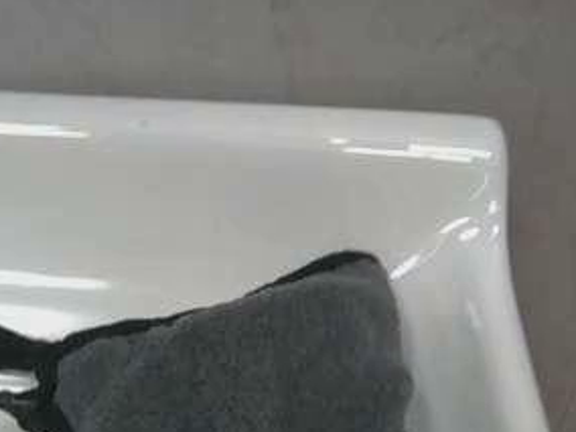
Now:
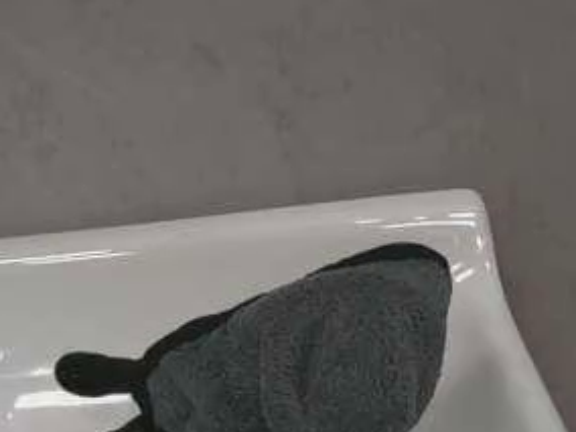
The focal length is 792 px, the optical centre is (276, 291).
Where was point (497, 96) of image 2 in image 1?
[550, 10]
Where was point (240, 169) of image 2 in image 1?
[220, 47]
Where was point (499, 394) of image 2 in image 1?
[485, 388]
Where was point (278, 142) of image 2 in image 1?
[273, 22]
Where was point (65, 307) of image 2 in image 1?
out of view
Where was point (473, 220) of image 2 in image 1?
[490, 160]
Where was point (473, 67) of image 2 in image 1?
out of view
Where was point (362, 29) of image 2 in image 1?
out of view
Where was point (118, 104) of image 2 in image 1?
out of view
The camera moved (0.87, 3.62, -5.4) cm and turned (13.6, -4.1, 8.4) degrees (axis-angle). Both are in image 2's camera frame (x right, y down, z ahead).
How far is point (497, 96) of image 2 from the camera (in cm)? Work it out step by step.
Same point in image 1: (550, 10)
Lens distortion: small
With the camera's turn undone = (550, 10) rotated by (-13.6, 4.1, -8.4) degrees = (567, 165)
Disparity in x = 567 - 497 = 70 px
Pixels from centre = 567 - 276 = 291 px
Depth = (focal length · move right - pixels from centre · move ahead) / disparity = (792 · 0.87 - 291 · (-5.4)) / 70 = (689.04 - (-1571.4)) / 70 = 2260.44 / 70 = 32.3 cm
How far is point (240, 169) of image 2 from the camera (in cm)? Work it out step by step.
Same point in image 1: (220, 47)
Lens distortion: small
With the camera's turn undone = (220, 47) rotated by (-13.6, 4.1, -8.4) degrees = (258, 248)
Disparity in y = 248 - 169 = 79 px
Pixels from centre = 248 - 291 = -43 px
Depth = (focal length · move down - pixels from centre · move ahead) / disparity = (792 · 3.62 - (-43) · (-5.4)) / 79 = (2867.04 - 232.2) / 79 = 2634.84 / 79 = 33.4 cm
